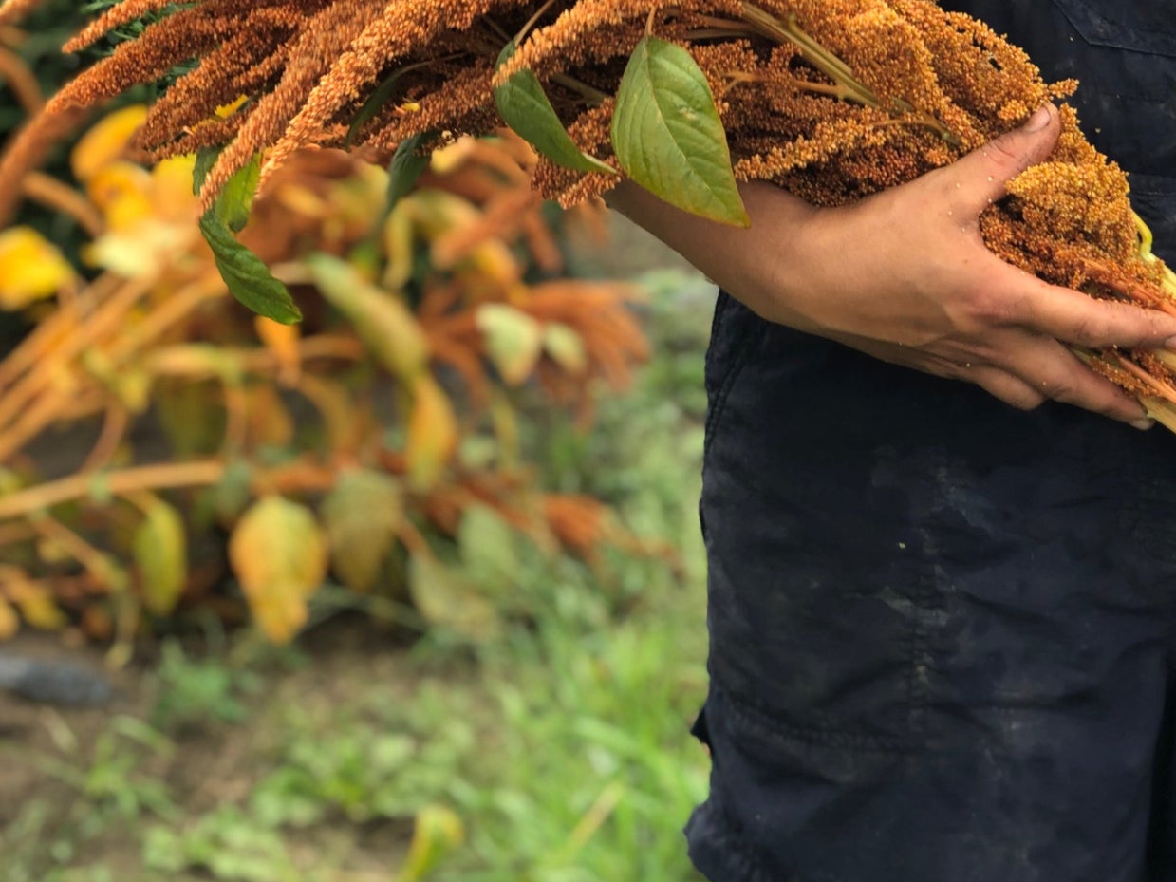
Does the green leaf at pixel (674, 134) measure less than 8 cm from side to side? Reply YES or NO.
YES.
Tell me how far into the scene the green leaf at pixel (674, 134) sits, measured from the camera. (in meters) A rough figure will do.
1.19 m.
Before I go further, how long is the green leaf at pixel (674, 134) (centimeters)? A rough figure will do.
9 cm.
